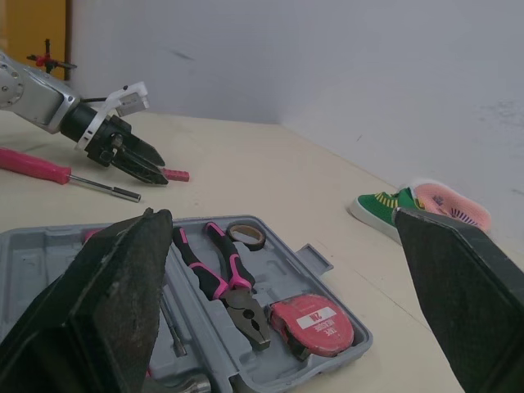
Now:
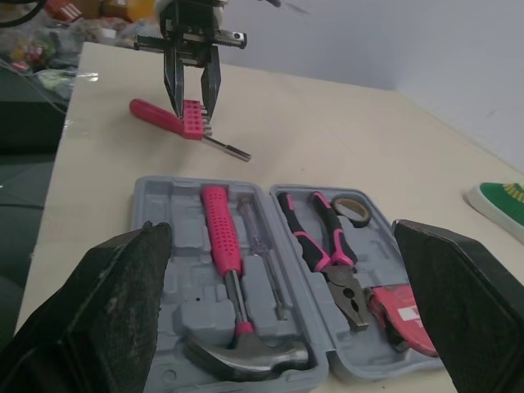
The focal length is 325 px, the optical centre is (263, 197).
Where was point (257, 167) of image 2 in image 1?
[148, 206]
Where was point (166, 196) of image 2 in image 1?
[40, 248]
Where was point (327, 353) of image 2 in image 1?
[230, 378]
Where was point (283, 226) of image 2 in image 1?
[177, 260]
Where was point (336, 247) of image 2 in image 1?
[232, 272]
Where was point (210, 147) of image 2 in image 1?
[94, 192]
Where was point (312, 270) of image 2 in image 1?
[210, 299]
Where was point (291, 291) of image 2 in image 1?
[189, 323]
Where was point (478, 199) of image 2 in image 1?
[358, 210]
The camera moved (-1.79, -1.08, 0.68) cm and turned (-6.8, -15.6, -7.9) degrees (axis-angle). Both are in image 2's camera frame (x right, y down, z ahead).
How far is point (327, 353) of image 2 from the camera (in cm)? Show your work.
Same point in image 1: (230, 378)
Lens distortion: small
Without the rotation = (230, 378) rotated by (6.8, 15.6, 7.9) degrees = (297, 330)
Shift in x = 297 - 327 = -30 px
Pixels from centre = 297 - 263 = 34 px
Depth = (focal length × move right - pixels from centre × move ahead) / shift = (325 × (-1.79) - 34 × 0.68) / (-30) = (-581.75 - 23.12) / (-30) = -604.87 / (-30) = 20.2 cm
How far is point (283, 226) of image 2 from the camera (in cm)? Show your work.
Same point in image 1: (177, 260)
Lens distortion: small
Without the rotation = (177, 260) rotated by (6.8, 15.6, 7.9) degrees = (263, 213)
Shift in x = 263 - 283 = -20 px
Pixels from centre = 263 - 263 = 0 px
Depth = (focal length × move right - pixels from centre × move ahead) / shift = (325 × (-1.79) - 0 × 0.68) / (-20) = (-581.75 - 0) / (-20) = -581.75 / (-20) = 29.1 cm
